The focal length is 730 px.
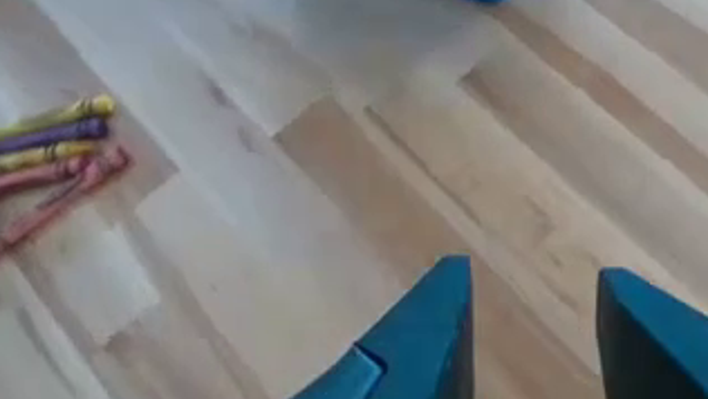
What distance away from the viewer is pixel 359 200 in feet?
1.210

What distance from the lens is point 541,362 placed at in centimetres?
32.1

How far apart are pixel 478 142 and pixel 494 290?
78 millimetres

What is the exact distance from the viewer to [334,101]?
1.292 feet

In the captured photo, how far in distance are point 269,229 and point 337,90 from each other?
0.083m

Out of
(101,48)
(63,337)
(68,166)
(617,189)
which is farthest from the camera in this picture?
(101,48)

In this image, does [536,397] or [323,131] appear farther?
[323,131]

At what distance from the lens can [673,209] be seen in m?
0.334

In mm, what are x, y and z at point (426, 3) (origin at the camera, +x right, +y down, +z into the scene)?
(42, -111, 407)

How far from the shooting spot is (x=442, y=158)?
36.9 cm

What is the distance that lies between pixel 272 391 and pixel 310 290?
0.048 meters

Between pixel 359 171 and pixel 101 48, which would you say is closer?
pixel 359 171

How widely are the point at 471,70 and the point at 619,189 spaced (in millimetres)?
102

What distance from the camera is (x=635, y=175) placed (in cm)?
34.4

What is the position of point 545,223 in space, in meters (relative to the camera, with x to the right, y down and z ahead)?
(0.093, 0.012, 0.345)

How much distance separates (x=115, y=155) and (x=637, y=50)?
0.282m

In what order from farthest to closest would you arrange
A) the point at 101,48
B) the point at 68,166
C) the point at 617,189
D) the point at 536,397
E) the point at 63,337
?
the point at 101,48
the point at 68,166
the point at 63,337
the point at 617,189
the point at 536,397

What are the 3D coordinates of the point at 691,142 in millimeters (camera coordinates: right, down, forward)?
(170, -29, 345)

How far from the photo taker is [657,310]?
0.084m

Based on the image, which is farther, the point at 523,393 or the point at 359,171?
the point at 359,171

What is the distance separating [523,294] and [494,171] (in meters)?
0.065

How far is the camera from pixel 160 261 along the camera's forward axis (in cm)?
37.8

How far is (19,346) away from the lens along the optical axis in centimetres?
37.5
